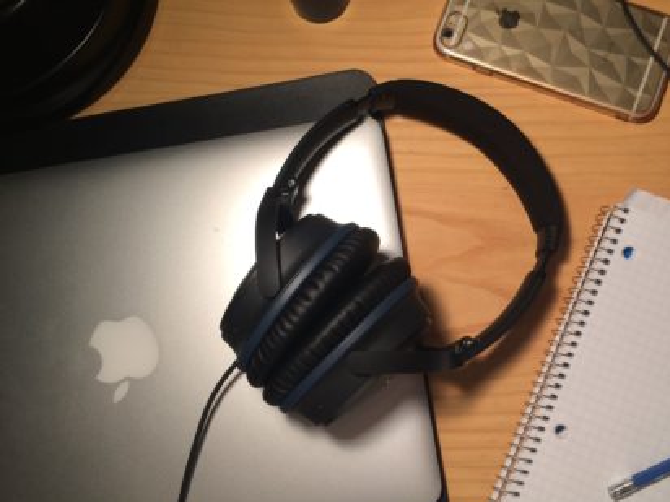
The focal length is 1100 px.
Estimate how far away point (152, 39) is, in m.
0.68
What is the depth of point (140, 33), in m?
0.68
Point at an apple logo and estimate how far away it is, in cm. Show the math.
Pixel: (124, 353)
Endpoints: (117, 402), (129, 317)
Size in pixels = sqrt((129 - 117)^2 + (402 - 317)^2) = 86 px
Actual size ≈ 4.8 cm
Depth = focal length * actual size / size in pixels = 1100 * 4.8 / 86 = 61.4 cm
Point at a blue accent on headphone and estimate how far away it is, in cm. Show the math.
Pixel: (288, 294)
Endpoints: (238, 359), (345, 225)
Size in pixels = sqrt((345 - 238)^2 + (359 - 225)^2) = 171 px
Actual size ≈ 8.7 cm
Depth = focal length * actual size / size in pixels = 1100 * 8.7 / 171 = 56.0 cm
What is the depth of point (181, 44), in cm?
68.1
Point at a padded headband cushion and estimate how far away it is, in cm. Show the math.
Pixel: (482, 137)
Endpoints: (395, 80), (563, 212)
Size in pixels = sqrt((563 - 395)^2 + (212 - 80)^2) = 214 px
Actual size ≈ 12.0 cm
Depth = focal length * actual size / size in pixels = 1100 * 12.0 / 214 = 61.7 cm
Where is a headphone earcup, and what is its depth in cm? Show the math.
Pixel: (313, 299)
Endpoints: (247, 377), (371, 231)
Size in pixels = sqrt((371 - 247)^2 + (377 - 231)^2) = 192 px
Actual size ≈ 9.6 cm
Depth = focal length * actual size / size in pixels = 1100 * 9.6 / 192 = 55.0 cm
